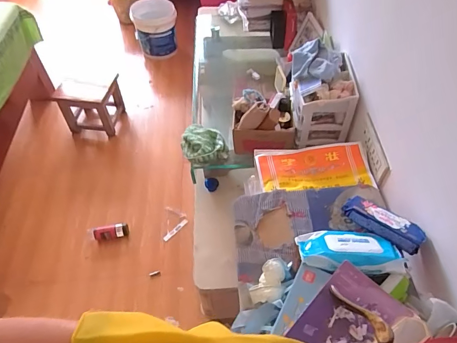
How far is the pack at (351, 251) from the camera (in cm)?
65.4
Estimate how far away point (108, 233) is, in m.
1.47
